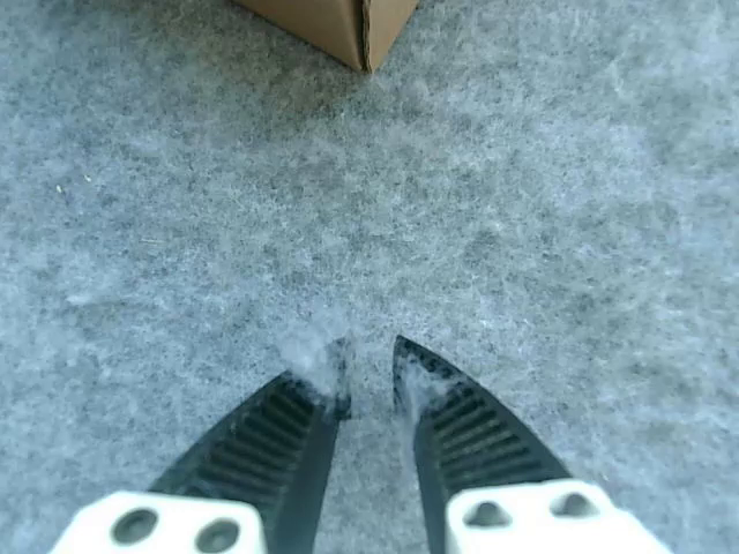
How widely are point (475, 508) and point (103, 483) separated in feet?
0.341

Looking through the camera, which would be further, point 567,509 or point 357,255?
point 357,255

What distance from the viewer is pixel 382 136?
0.135 meters

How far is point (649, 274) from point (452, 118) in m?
0.062

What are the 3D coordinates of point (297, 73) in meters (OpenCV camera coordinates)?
(-0.019, -0.054, 0.138)

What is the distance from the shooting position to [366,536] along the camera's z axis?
0.419 feet

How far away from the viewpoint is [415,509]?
0.418ft

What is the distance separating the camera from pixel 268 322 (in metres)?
0.134

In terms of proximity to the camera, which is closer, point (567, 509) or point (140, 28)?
point (567, 509)

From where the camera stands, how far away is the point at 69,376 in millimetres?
137

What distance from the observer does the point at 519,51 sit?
0.439 feet

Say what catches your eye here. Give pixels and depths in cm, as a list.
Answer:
- box [348,22]: 11.2 cm

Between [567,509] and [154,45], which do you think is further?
[154,45]

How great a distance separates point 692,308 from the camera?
0.412ft

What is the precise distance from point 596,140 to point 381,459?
3.77 inches

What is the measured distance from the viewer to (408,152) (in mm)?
134

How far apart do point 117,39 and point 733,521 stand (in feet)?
0.648

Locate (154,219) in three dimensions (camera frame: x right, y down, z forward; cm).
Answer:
(-5.7, -1.5, 13.8)
